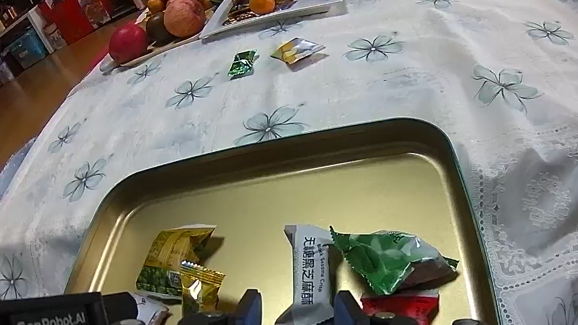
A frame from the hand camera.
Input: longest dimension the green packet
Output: 6.5 centimeters.
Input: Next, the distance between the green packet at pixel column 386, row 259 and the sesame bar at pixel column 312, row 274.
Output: 4.5 centimeters.
